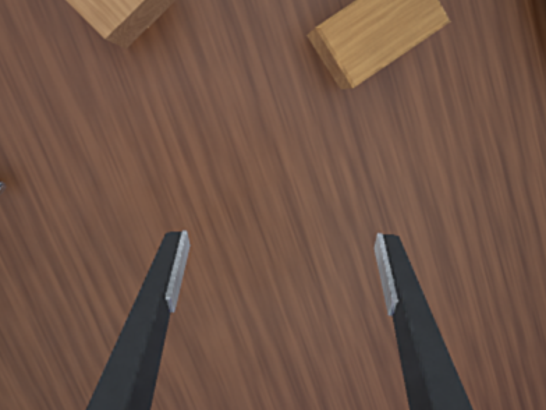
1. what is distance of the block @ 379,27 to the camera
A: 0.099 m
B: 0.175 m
B: 0.175 m
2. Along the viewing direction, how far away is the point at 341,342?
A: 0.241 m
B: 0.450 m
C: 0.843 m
A: 0.241 m
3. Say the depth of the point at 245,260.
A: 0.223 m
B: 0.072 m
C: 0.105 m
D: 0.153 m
A: 0.223 m
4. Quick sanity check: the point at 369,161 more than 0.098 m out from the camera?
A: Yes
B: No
A: Yes
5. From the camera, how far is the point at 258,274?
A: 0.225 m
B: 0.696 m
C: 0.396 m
A: 0.225 m
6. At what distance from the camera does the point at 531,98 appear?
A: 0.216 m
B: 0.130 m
A: 0.216 m
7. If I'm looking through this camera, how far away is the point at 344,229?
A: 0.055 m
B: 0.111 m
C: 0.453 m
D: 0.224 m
D: 0.224 m
